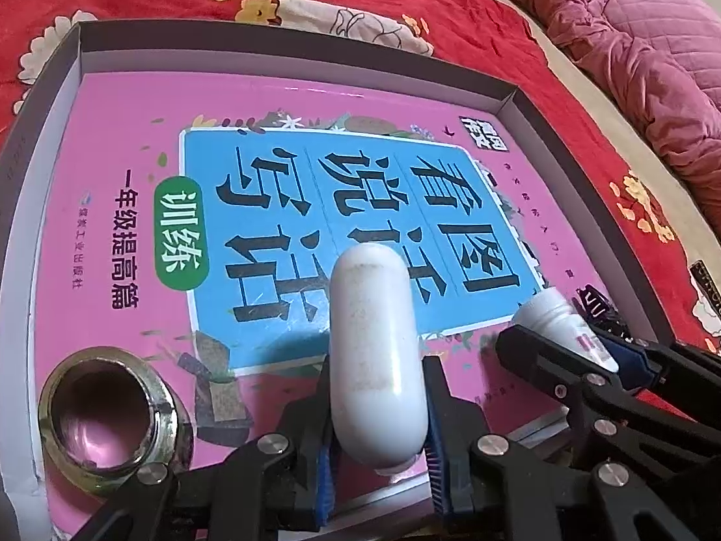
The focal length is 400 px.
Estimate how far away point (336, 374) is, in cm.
8.3
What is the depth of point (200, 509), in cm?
6.1
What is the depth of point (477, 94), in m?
0.27
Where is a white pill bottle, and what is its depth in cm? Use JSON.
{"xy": [380, 413], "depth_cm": 7.6}
